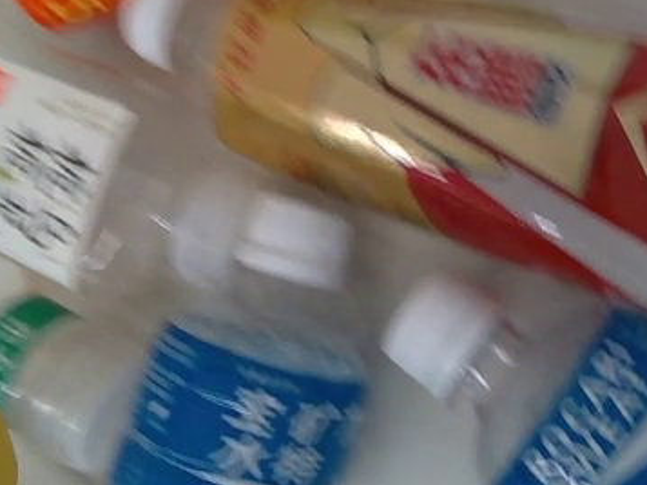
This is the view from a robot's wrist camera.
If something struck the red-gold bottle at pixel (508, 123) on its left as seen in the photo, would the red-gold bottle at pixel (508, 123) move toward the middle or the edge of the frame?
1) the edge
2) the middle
1)
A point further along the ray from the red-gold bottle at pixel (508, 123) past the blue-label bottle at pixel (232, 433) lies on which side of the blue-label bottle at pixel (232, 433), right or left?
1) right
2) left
2)
